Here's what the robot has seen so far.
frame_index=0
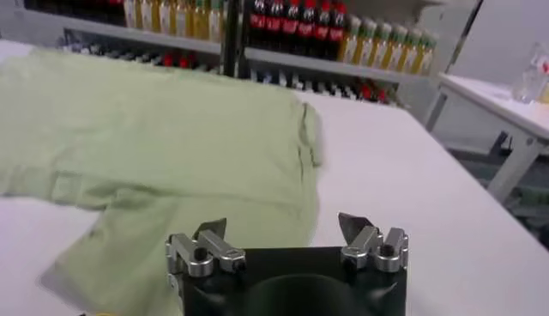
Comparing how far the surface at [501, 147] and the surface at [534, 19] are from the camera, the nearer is the surface at [534, 19].
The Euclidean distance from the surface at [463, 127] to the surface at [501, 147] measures 0.38 m.
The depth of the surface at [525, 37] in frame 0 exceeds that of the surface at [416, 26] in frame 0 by 0.57 m.
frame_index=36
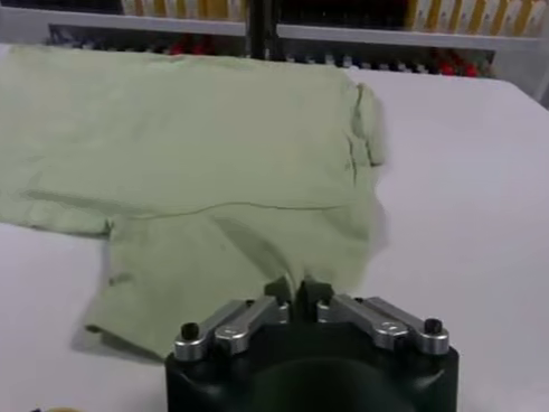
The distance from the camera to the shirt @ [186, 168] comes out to 0.36 m.
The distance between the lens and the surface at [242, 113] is 0.45 m.
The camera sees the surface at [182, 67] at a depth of 0.58 m.
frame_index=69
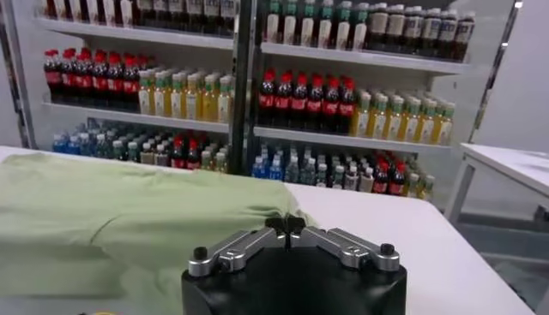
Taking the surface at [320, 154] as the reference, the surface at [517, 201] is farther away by 0.58 m.
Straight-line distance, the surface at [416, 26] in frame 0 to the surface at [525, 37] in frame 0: 1.16 m.
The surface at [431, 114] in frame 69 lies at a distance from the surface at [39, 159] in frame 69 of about 1.35 m.
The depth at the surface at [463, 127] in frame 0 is 2.25 m.
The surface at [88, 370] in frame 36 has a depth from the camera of 0.20 m.
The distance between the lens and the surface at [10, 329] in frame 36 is 0.22 m.
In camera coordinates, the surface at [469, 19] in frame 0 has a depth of 1.16 m.
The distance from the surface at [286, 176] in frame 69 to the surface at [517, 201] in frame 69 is 1.86 m.
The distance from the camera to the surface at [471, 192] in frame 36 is 0.34 m.
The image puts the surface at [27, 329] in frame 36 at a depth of 0.22 m.
